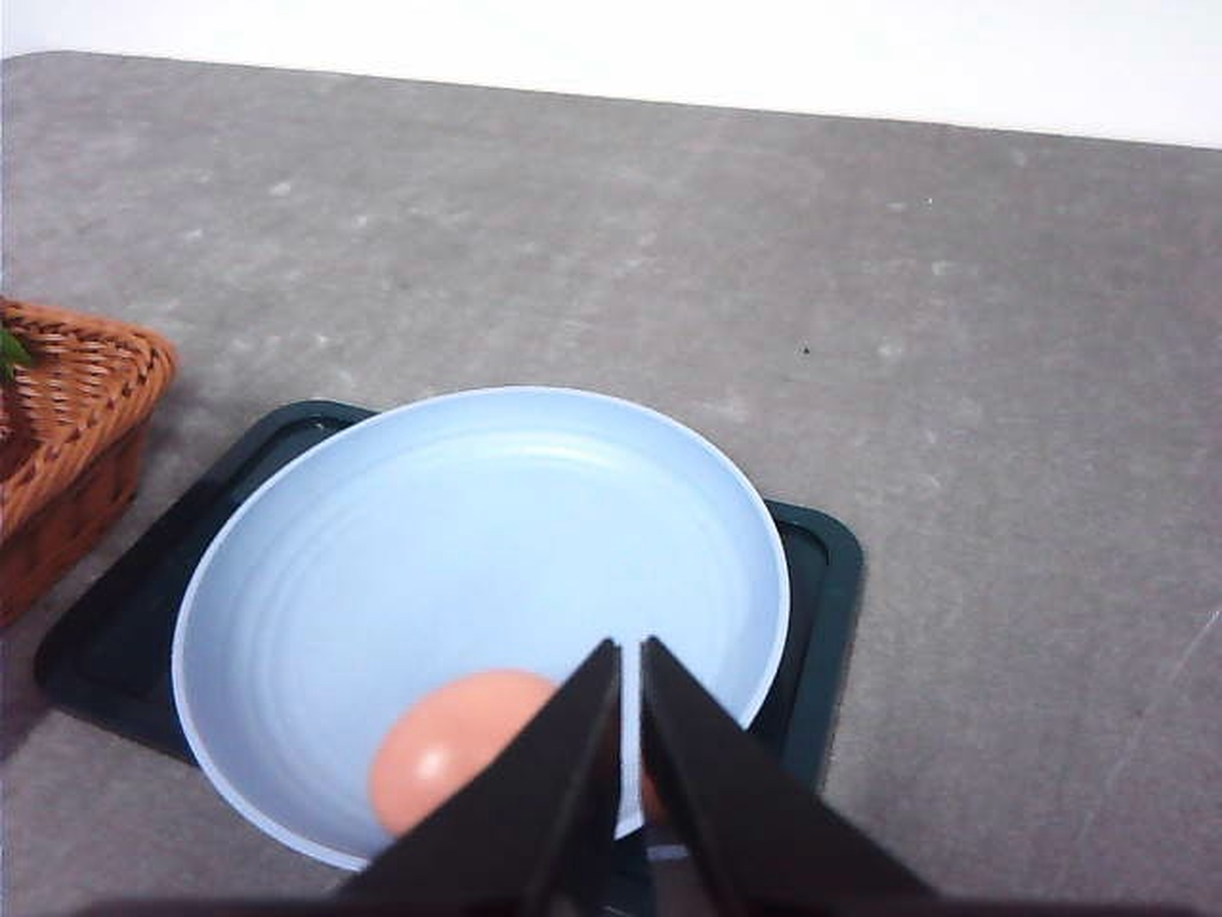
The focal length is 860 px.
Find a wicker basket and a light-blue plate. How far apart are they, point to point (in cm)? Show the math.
Wicker basket: pixel (58, 476), depth ≈ 29.3 cm
Light-blue plate: pixel (468, 533), depth ≈ 33.3 cm
Offset in the image plane ≈ 13.3 cm
Depth offset = 33.3 − 29.3 = 4.0 cm
Straight-line distance = √(offset in the image plane² + depth offset²) = √(13.3² + 4.0²) = 13.9 cm
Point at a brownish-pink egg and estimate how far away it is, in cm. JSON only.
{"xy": [451, 734], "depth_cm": 22.9}
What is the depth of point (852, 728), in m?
0.278
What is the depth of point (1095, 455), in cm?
36.2
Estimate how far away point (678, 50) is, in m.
0.621
